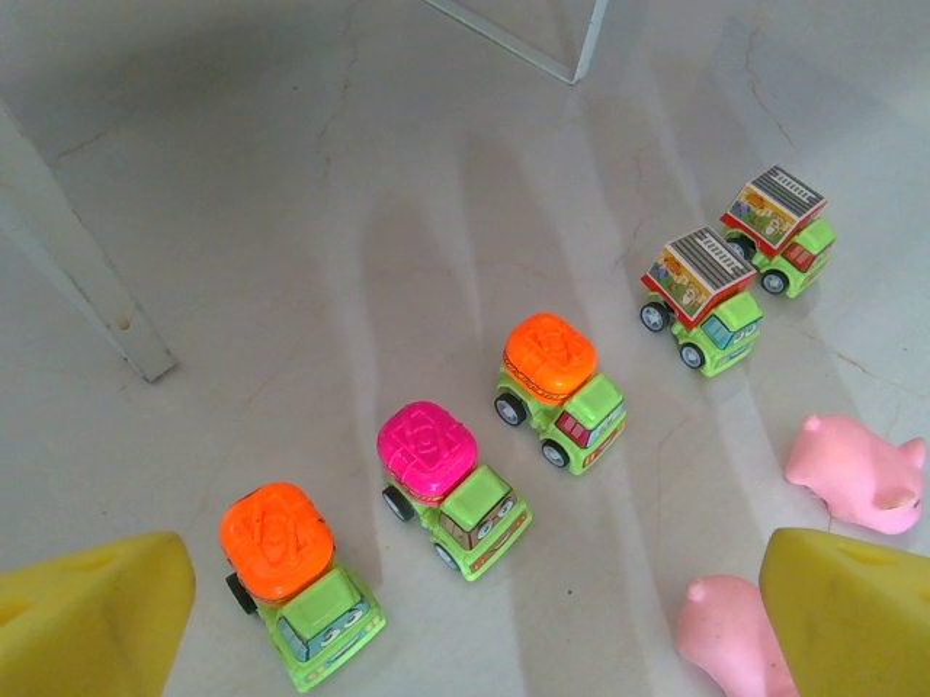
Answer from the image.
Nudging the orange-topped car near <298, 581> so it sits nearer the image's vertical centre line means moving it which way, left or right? right
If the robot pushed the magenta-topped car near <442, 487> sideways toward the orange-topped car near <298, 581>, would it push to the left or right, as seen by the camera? left
